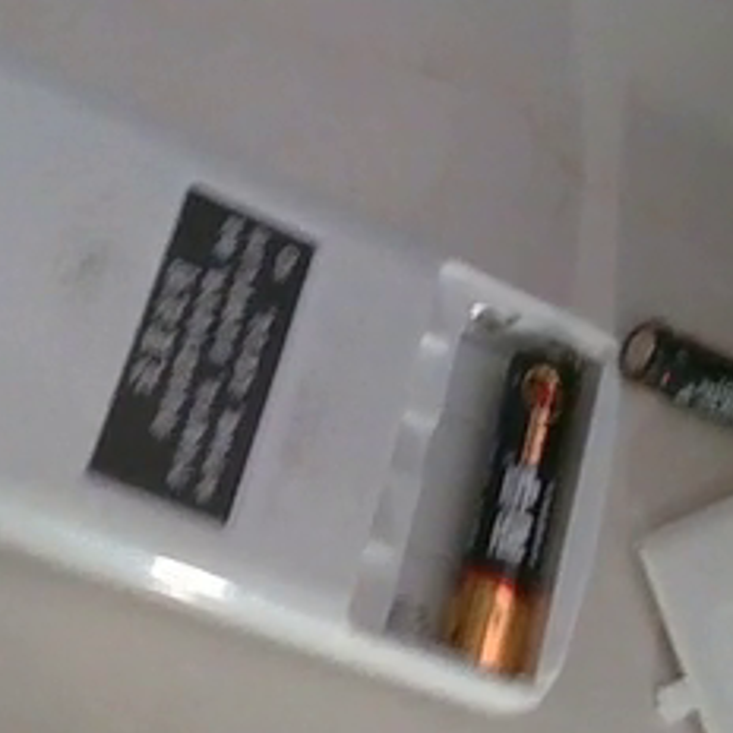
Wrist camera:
In which direction, left or right, would the label need to slide to be horizontally centred in this wrist-camera image?
right

Is the width of the label shorter than 3 centimetres?
yes

